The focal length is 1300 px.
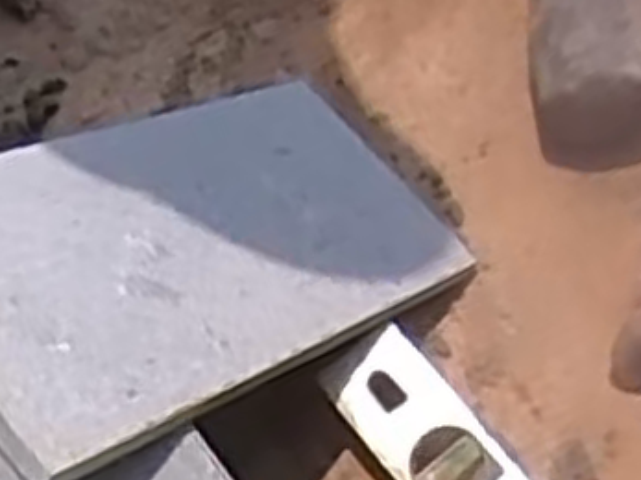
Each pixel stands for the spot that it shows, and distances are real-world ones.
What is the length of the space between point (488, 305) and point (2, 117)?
12.02 inches

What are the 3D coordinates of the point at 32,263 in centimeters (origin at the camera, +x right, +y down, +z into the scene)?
(-12.1, 1.0, 55.3)

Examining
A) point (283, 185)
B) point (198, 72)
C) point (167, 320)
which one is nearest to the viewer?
point (167, 320)

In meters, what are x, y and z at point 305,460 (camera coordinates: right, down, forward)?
(-0.008, 0.115, 0.673)

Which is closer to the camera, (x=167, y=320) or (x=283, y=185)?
(x=167, y=320)

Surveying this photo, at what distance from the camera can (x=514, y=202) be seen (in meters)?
0.73

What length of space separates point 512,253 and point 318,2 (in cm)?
19.9

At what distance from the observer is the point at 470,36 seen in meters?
0.78

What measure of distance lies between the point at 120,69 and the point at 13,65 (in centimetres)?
6.3

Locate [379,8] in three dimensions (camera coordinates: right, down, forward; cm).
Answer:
(3.6, -13.8, 78.3)

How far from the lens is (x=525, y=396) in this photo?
68.0 centimetres

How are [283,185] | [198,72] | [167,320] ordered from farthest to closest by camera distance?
[198,72]
[283,185]
[167,320]

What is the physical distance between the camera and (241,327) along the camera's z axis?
580mm

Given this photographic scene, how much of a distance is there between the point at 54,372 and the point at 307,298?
0.474 ft

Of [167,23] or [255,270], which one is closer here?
[255,270]

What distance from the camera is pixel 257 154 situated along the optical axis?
0.68 metres

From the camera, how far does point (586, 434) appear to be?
666 mm

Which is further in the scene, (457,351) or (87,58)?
(87,58)

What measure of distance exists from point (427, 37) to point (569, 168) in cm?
11.9

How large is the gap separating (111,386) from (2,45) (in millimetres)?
337

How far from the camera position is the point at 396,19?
0.78 m

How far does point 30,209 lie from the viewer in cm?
57.8

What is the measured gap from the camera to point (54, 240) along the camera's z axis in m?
0.57
